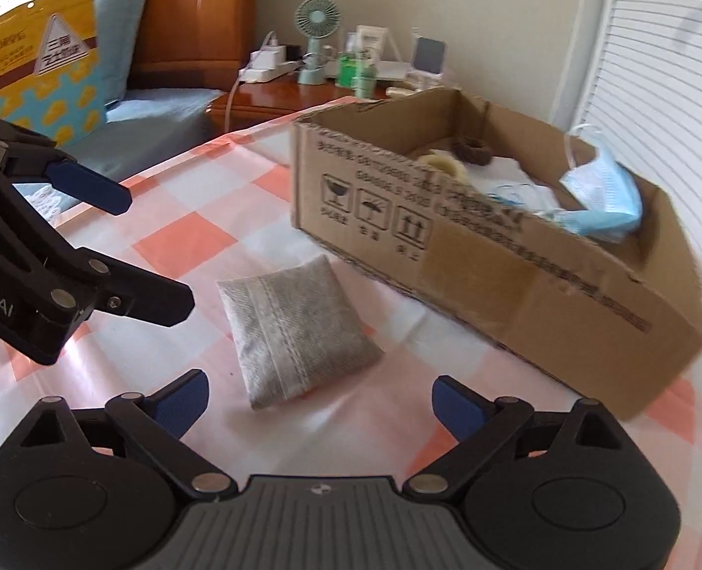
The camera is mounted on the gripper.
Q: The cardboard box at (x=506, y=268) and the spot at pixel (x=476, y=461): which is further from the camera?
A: the cardboard box at (x=506, y=268)
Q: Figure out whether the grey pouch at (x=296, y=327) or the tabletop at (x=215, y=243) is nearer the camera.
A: the grey pouch
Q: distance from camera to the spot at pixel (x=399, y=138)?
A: 11.9 inches
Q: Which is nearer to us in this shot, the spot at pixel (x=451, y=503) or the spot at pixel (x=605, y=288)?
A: the spot at pixel (x=451, y=503)
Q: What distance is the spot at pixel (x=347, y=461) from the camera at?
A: 5.5 inches
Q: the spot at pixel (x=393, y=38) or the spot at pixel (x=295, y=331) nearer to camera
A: the spot at pixel (x=295, y=331)
